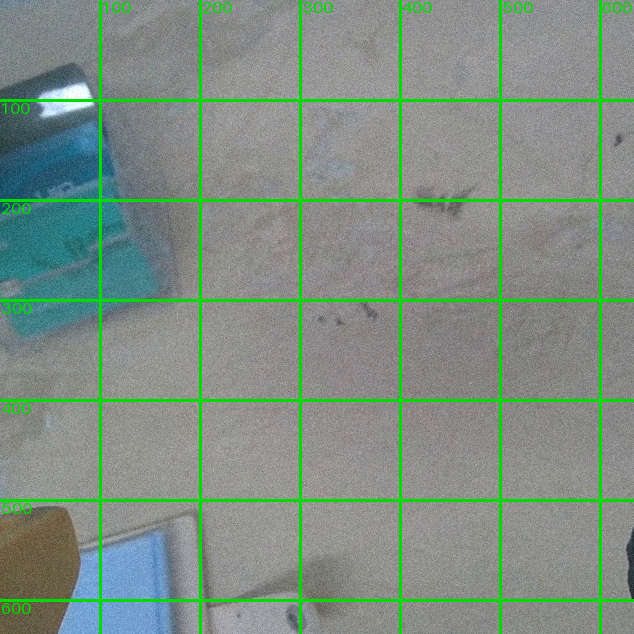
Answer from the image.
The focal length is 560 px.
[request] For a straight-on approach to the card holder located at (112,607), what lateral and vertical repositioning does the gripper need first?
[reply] 4.3 inches to the left, 5.9 inches down
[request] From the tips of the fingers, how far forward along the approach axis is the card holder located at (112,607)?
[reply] approx. 3.9 inches
